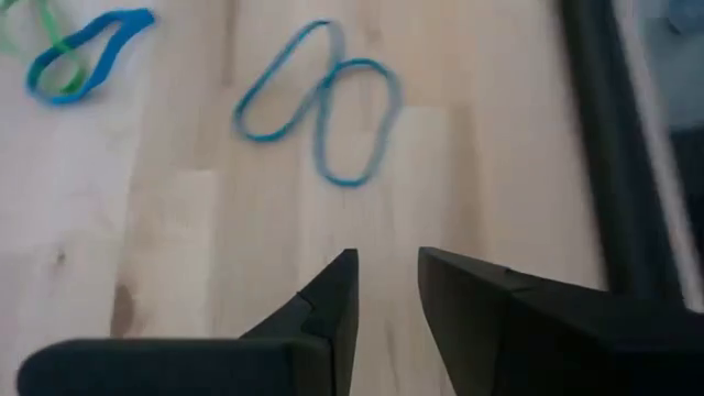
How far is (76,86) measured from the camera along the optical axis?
19.1 centimetres

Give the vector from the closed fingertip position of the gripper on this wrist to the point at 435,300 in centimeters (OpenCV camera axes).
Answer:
(0.8, 0.5, -2.6)

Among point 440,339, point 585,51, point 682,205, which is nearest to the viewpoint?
point 440,339

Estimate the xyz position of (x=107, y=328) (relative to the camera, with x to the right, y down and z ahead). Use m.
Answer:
(-0.113, 0.058, 0.161)

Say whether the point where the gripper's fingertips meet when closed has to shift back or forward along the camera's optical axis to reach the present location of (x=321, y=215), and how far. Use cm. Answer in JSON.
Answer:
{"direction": "forward", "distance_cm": 6.2}

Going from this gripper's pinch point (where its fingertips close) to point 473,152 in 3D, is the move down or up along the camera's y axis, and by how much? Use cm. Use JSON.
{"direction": "up", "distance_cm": 4.2}

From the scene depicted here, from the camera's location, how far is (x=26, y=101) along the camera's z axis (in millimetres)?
190

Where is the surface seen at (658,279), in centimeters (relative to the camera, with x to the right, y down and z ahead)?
(12.6, 3.3, 14.7)

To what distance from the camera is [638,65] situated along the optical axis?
168 mm

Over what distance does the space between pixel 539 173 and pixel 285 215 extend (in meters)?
0.126

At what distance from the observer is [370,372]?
15.4 cm

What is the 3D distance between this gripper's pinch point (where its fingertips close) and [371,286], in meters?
0.058

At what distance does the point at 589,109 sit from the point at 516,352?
0.558 feet

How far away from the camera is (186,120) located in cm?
18.5

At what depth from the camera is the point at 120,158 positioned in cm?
18.1

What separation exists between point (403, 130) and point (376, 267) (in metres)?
0.070

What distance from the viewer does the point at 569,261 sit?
0.536 ft

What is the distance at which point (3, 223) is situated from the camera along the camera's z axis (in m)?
0.174

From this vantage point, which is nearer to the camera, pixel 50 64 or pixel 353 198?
pixel 353 198

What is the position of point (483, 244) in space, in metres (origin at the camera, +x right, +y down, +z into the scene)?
(0.060, 0.021, 0.166)

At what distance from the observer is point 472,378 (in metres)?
0.063

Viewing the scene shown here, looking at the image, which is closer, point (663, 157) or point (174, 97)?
point (663, 157)

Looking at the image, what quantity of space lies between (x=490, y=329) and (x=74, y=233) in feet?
0.639

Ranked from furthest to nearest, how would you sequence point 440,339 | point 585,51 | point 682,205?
point 585,51 → point 682,205 → point 440,339

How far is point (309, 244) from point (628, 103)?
0.162m

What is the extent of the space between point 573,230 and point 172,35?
23.4 centimetres
